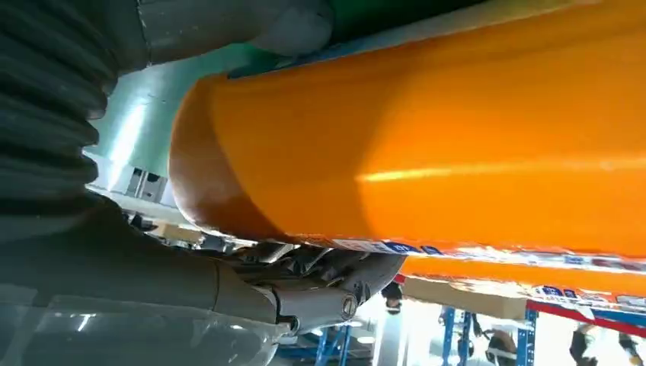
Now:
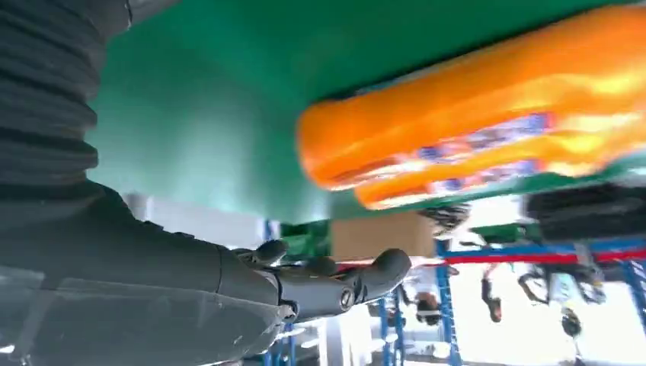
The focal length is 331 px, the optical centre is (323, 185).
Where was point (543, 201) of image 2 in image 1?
out of view
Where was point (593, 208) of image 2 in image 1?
out of view
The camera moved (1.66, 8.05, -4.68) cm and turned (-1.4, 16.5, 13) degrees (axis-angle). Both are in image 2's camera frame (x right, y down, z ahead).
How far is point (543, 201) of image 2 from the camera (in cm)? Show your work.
Same point in image 1: out of view, so can't triangulate
Depth by eye ≈ 69.1 cm
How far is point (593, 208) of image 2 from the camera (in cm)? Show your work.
Same point in image 1: out of view, so can't triangulate
Depth by eye ≈ 63.4 cm
